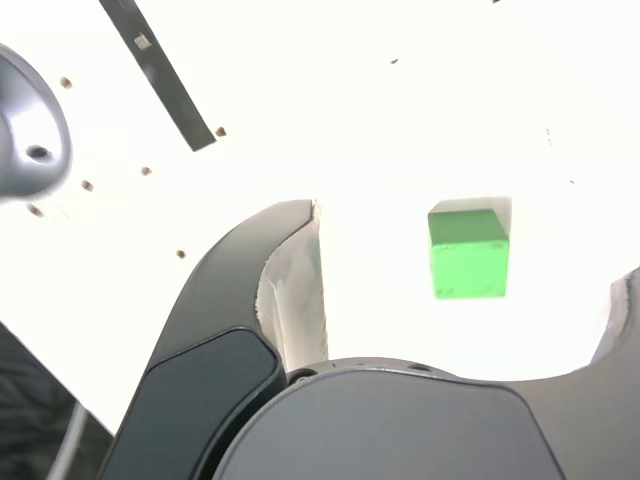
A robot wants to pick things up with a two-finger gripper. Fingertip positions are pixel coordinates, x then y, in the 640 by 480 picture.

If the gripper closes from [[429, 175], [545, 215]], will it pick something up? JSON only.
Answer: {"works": false, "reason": "slips"}

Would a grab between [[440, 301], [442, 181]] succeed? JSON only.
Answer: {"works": true}

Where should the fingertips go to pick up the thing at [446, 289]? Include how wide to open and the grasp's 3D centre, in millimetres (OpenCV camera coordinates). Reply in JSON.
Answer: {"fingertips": [[409, 249], [517, 241]], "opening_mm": 64, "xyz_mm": [90, 3, 243]}

